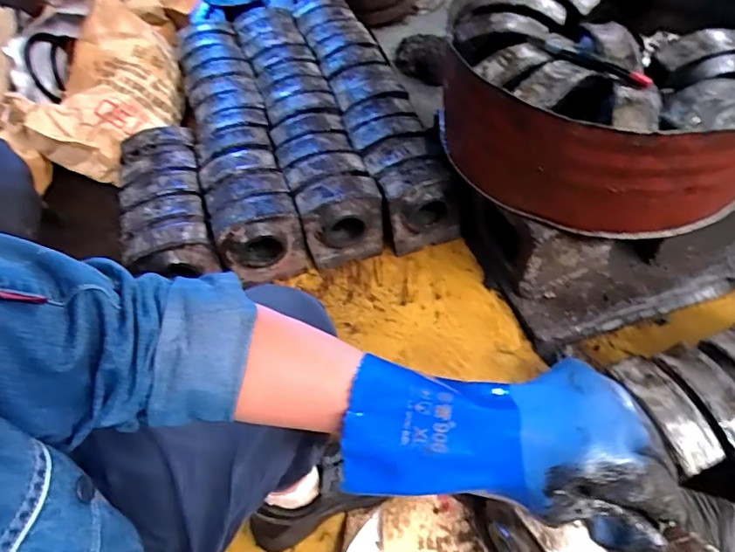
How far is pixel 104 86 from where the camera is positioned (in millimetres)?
1181

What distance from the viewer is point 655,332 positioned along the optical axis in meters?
0.880

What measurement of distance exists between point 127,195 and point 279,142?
0.323m

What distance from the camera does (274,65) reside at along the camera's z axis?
1284 millimetres

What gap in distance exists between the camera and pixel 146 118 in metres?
1.211

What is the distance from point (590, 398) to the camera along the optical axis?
305 millimetres

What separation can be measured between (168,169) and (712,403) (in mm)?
1010

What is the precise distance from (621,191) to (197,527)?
25.43 inches

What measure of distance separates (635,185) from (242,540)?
2.462 ft

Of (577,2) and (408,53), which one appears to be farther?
(408,53)

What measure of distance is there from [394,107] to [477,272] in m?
0.400

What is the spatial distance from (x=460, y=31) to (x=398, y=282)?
18.24 inches

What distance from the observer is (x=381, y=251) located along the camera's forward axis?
105.0cm

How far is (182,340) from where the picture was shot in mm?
327

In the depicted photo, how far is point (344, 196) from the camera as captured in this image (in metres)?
0.933

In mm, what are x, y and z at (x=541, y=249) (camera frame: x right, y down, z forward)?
(290, -44, 834)

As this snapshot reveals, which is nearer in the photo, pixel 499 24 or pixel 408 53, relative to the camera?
pixel 499 24

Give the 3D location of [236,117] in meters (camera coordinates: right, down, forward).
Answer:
(-0.294, -0.355, 1.122)

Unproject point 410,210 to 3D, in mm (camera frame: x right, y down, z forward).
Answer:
(82, -125, 952)

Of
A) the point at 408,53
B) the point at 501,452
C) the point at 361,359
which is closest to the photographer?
the point at 501,452

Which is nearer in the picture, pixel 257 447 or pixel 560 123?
pixel 257 447

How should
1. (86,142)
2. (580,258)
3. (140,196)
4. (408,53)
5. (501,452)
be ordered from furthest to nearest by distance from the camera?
(408,53), (86,142), (140,196), (580,258), (501,452)

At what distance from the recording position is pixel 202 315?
335mm
